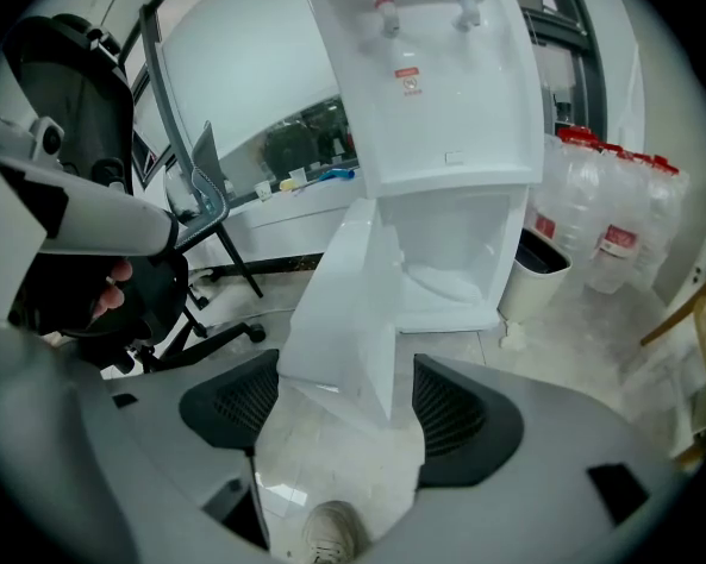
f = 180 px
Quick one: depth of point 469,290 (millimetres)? 430
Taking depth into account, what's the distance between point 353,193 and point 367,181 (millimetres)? 386
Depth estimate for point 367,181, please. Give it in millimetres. 249
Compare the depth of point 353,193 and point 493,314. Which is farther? point 353,193
